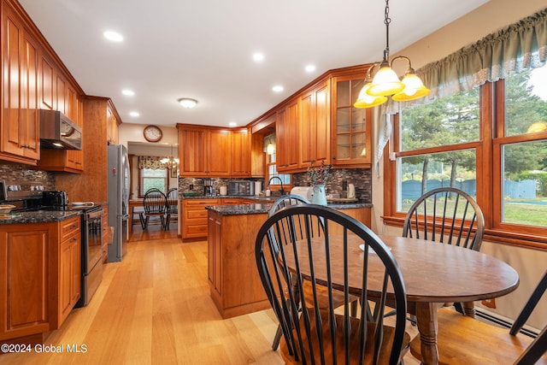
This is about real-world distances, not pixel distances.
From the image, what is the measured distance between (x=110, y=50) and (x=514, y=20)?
127 inches

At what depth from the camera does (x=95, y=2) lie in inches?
71.3

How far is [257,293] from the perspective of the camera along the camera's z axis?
2.18m

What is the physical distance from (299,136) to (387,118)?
1.21 meters

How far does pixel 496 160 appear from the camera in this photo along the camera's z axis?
72.5 inches

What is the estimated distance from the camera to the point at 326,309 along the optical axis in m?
1.40

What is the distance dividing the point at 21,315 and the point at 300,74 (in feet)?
10.5

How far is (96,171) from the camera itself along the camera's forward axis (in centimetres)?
356

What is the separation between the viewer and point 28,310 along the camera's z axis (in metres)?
1.68

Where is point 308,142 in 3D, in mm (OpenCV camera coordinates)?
(455, -515, 3270)

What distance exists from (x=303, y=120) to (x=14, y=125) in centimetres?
280

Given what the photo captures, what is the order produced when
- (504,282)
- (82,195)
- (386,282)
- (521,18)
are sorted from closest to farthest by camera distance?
(386,282) < (504,282) < (521,18) < (82,195)

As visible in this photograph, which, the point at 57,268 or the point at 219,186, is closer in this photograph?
the point at 57,268

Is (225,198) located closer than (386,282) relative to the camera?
No

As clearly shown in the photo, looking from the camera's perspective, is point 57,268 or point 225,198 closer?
point 57,268

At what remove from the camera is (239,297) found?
6.91ft

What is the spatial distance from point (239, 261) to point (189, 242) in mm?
3047

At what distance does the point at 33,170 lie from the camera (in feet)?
9.53

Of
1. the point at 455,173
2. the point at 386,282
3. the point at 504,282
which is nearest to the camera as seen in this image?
the point at 386,282

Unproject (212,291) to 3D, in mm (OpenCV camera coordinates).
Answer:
(-572, 1017, 2389)

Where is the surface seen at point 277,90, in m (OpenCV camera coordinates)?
(0.05, -1.26, 3.47)

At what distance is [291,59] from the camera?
262cm

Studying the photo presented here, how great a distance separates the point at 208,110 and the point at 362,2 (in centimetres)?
309
